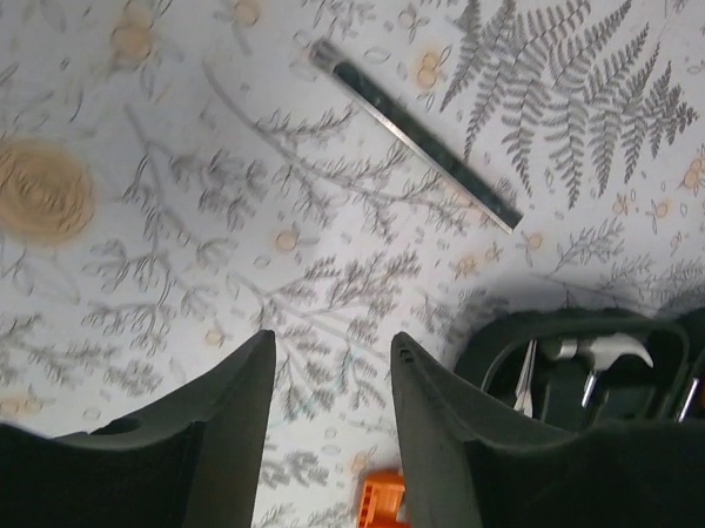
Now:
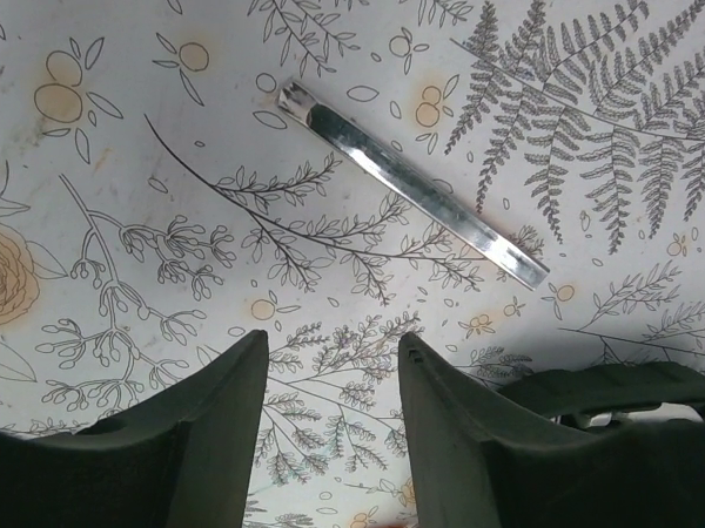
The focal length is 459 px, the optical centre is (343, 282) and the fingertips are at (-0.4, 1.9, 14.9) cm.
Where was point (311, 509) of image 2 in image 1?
[317, 447]
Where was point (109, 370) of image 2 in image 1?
[147, 294]
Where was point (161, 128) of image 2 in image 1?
[214, 71]
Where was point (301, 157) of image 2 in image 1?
[326, 105]
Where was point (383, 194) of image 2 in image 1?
[391, 142]
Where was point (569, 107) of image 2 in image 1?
[534, 80]
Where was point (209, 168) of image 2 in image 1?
[251, 109]
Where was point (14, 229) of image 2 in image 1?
[79, 152]
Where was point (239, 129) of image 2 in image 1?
[277, 77]
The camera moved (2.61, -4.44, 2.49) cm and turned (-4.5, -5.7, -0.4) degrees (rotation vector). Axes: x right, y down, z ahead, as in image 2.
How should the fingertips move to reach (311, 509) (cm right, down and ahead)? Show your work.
Same point in image 1: (317, 447)
Lens distortion: small
With the camera's turn undone = (317, 447) rotated by (4.5, 5.7, 0.4) degrees = (362, 407)
Disparity in y = 407 − 509 = -102 px
Pixels from centre = 407 − 282 = 125 px
Depth = (focal length × move down − pixels from centre × move ahead) / disparity = (459 × (-4.44) − 125 × 2.49) / (-102) = (-2037.96 − 311.25) / (-102) = -2349.21 / (-102) = 23.0 cm
Right of the camera = (x − centre x) × depth / focal length = (311 − 343) × 23.0 / 459 = -1.6 cm
Down from the camera = (y − centre y) × depth / focal length = (509 − 282) × 23.0 / 459 = 11.4 cm
From the fingertips = (right, down, depth) − fingertips = (-1.6, 11.4, 23.0) − (-0.4, 1.9, 14.9) = (-1.2, 9.5, 8.1) cm
Between the fingers? no
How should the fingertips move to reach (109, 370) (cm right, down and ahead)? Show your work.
Same point in image 1: (147, 294)
Lens distortion: small
With the camera's turn undone = (147, 294) rotated by (4.5, 5.7, 0.4) degrees = (199, 257)
Disparity in y = 257 − 370 = -113 px
Pixels from centre = 257 − 282 = -25 px
Depth = (focal length × move down − pixels from centre × move ahead) / disparity = (459 × (-4.44) − (-25) × 2.49) / (-113) = (-2037.96 − (-62.25)) / (-113) = -1975.71 / (-113) = 17.5 cm
Right of the camera = (x − centre x) × depth / focal length = (109 − 343) × 17.5 / 459 = -8.9 cm
Down from the camera = (y − centre y) × depth / focal length = (370 − 282) × 17.5 / 459 = 3.4 cm
From the fingertips = (right, down, depth) − fingertips = (-8.9, 3.4, 17.5) − (-0.4, 1.9, 14.9) = (-8.5, 1.5, 2.6) cm
Between the fingers? no
